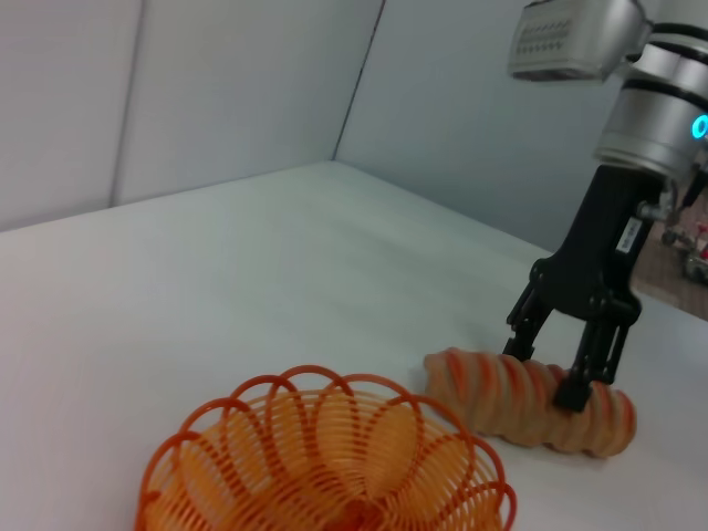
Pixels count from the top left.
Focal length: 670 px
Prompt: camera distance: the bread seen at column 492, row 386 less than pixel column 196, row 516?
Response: No

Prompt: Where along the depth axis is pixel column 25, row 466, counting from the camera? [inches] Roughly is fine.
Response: 11 in

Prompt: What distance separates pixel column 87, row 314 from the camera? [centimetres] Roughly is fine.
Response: 40 cm

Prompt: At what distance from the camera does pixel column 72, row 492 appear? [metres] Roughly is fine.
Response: 0.28 m

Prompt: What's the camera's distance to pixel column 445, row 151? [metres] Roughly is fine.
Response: 0.84 m

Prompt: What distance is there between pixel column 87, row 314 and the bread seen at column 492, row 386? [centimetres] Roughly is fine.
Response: 24 cm

